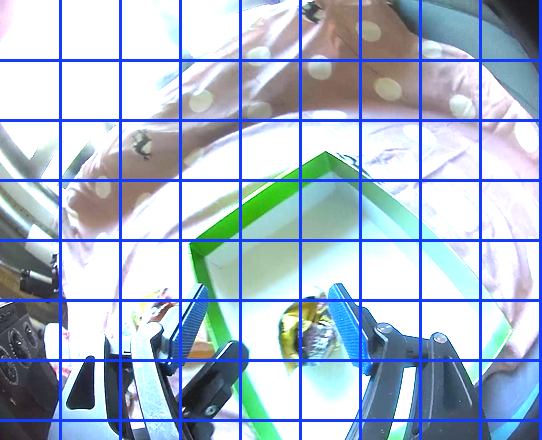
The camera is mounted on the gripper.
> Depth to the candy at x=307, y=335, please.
Around 15.1 centimetres
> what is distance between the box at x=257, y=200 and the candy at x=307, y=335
Around 15.2 centimetres
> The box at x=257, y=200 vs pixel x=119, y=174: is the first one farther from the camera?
No
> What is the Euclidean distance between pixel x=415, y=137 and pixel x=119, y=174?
Around 73.7 centimetres
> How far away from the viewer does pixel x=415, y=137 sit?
Around 28.9 centimetres
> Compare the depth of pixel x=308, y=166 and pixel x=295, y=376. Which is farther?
Pixel x=308, y=166
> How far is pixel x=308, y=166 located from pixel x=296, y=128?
Around 20.8 centimetres
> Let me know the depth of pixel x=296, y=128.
Around 38.9 centimetres
